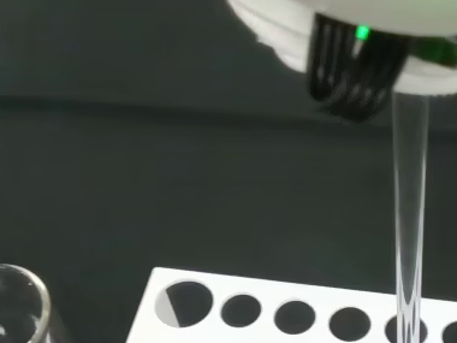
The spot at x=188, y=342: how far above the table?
approx. 0.088 m
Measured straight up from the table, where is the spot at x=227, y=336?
approx. 0.087 m
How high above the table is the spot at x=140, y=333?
approx. 0.087 m
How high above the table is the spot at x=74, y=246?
approx. 0.000 m
